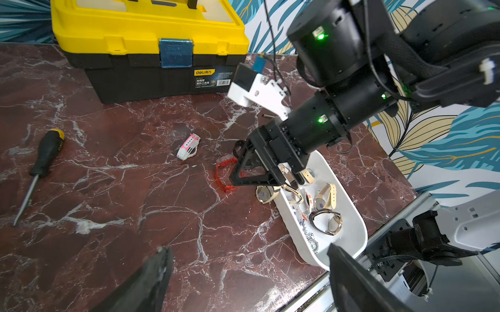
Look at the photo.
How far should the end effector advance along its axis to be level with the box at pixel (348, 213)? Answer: 250 millimeters or so.
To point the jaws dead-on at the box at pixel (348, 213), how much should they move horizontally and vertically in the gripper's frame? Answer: It's 236 millimeters right and 216 millimeters down.
